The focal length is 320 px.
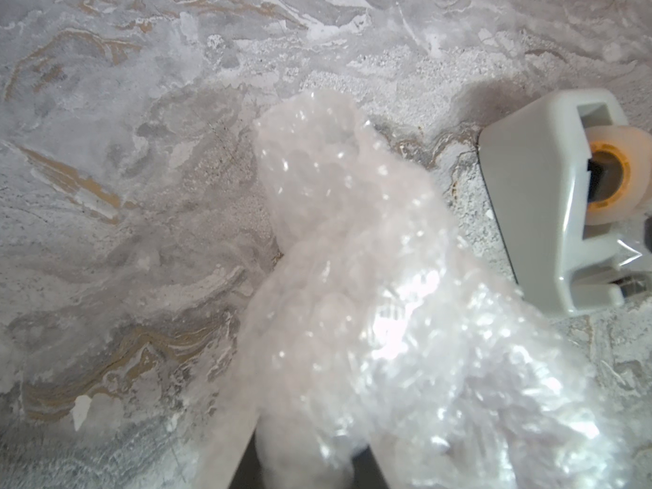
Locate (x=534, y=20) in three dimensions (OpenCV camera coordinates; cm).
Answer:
(15.4, -15.6, 24.3)

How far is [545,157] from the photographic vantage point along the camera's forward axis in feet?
0.566

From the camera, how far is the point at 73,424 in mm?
127

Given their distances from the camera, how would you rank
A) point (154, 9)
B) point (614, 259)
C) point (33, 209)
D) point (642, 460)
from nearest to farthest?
point (33, 209)
point (154, 9)
point (614, 259)
point (642, 460)

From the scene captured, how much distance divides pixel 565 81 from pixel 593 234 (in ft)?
0.418

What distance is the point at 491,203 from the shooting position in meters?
0.207

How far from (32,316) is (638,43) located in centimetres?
44.9

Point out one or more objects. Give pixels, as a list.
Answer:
- bubble wrap [377,294]

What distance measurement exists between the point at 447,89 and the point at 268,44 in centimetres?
11.7

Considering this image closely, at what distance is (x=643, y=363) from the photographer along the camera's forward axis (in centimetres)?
22.6

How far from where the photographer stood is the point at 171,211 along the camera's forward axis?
14.9 centimetres

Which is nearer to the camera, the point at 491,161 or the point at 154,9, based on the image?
the point at 154,9

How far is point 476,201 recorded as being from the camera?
203mm

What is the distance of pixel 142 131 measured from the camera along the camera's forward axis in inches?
5.89

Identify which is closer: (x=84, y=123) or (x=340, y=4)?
(x=84, y=123)

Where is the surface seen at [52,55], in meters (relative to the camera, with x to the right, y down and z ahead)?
(-0.131, -0.085, 0.142)

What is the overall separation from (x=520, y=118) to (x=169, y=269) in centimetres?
20.1

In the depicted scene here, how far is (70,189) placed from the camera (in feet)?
0.450
